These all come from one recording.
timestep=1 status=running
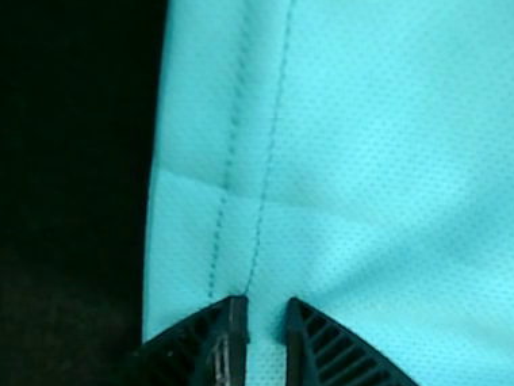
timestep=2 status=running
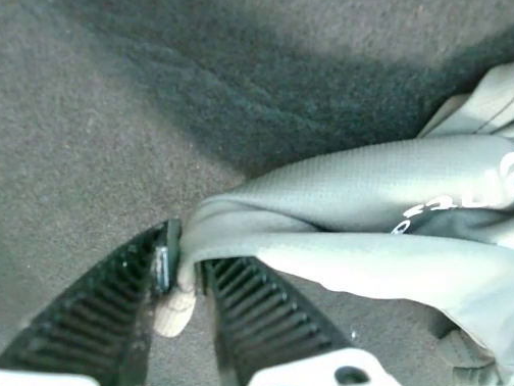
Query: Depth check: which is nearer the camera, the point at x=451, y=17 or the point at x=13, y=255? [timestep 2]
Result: The point at x=451, y=17.
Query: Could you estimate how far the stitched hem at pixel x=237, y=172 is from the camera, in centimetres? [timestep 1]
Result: Roughly 12.9 cm.
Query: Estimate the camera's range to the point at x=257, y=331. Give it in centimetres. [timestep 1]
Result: Roughly 13.5 cm.
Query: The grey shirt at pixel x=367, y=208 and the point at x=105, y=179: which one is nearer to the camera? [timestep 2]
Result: The grey shirt at pixel x=367, y=208.
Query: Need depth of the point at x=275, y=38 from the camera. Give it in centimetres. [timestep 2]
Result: Roughly 16.6 cm.
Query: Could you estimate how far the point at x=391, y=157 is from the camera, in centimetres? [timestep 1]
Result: Roughly 12.7 cm.
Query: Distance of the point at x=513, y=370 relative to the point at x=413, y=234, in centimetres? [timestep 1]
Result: Roughly 4.2 cm.
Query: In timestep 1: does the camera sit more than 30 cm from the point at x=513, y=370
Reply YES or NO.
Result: NO.
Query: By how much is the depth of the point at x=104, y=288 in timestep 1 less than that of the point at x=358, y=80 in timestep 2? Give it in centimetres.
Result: 3.0 cm.
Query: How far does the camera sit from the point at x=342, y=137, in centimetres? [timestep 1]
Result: Roughly 12.6 cm.
